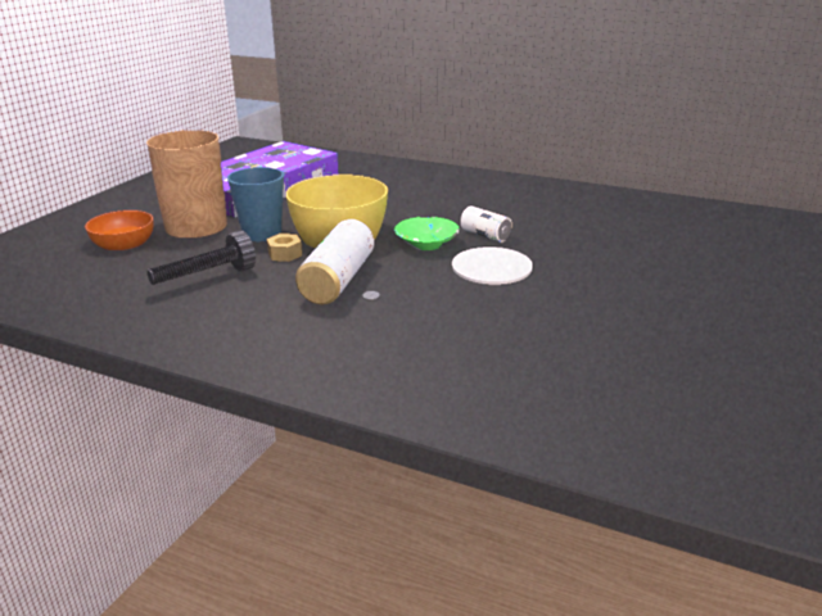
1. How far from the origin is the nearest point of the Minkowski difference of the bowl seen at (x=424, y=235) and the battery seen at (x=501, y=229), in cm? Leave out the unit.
1.7
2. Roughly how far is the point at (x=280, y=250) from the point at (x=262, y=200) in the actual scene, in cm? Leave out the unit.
7.8
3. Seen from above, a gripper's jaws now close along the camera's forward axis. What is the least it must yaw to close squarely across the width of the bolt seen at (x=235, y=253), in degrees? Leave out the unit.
39
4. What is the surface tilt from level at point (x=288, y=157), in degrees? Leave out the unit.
0
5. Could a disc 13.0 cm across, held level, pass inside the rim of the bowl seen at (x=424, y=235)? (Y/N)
N.
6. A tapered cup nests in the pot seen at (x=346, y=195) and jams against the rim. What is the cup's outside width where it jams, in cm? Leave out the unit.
12.9
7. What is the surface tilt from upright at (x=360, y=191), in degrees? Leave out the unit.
10
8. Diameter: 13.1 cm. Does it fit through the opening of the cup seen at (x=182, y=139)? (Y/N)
N.
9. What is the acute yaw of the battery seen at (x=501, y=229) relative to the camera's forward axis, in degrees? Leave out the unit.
46
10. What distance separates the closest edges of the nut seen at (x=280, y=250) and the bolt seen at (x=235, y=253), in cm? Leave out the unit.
3.2
